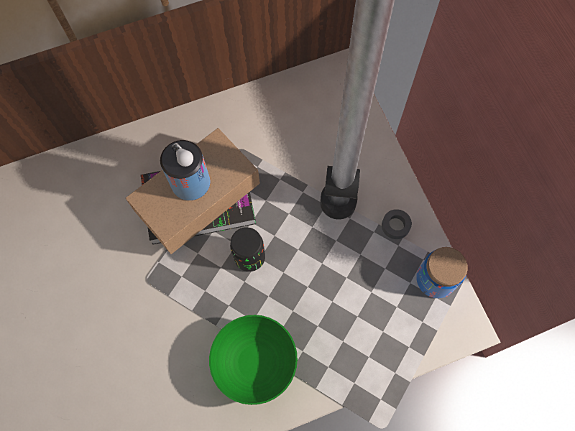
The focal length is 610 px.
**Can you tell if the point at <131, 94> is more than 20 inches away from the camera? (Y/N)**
Y

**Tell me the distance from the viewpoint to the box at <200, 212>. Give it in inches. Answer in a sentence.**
From where the picture was taken, the box at <200, 212> is about 44.9 inches away.

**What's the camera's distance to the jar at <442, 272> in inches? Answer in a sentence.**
The distance from the camera to the jar at <442, 272> comes out to 42.9 inches.

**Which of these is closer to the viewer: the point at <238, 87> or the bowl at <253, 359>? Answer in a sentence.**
Of the point at <238, 87> and the bowl at <253, 359>, the one in front from the camera's view is the bowl at <253, 359>.

